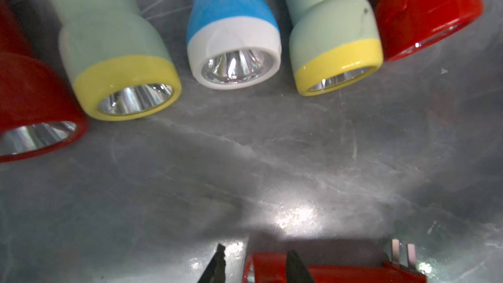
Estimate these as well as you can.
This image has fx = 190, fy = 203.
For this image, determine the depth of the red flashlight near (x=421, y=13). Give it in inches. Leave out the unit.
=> 4.0
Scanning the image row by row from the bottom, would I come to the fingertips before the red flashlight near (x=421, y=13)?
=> yes
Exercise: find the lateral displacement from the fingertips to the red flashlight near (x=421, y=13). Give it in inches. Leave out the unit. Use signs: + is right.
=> 3.5
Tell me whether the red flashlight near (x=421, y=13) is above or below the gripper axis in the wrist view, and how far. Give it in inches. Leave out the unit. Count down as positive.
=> -4.2
